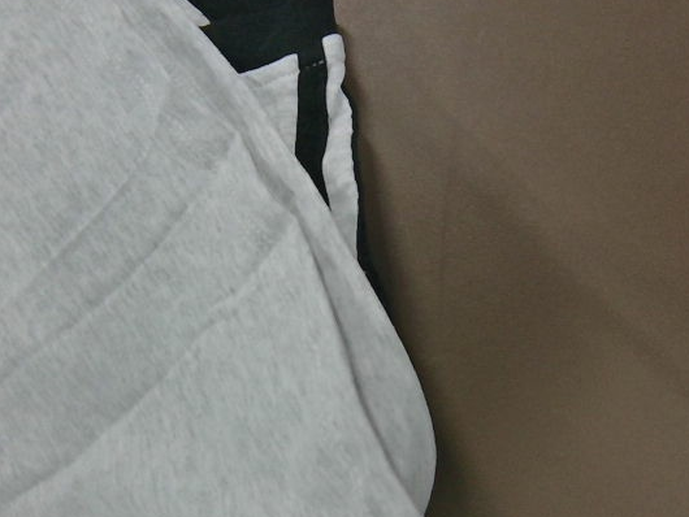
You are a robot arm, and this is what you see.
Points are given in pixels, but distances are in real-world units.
Between the point at 13,400 and the point at 329,344, the distance is 0.13m.
The point at 239,456 sits 0.22m from the camera.
Measured from the camera, the point at 329,344 is 0.22m away.
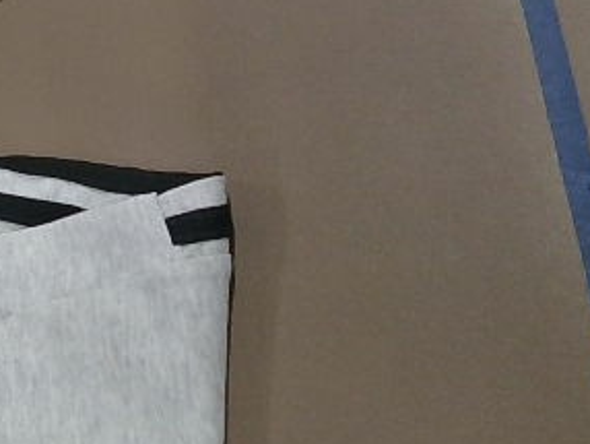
Between the point at 279,372 and the point at 52,178, the distance is 0.12m.
The point at 52,178 sits 0.37m from the camera.
Measured from the camera, the point at 562,36 is 0.33m away.
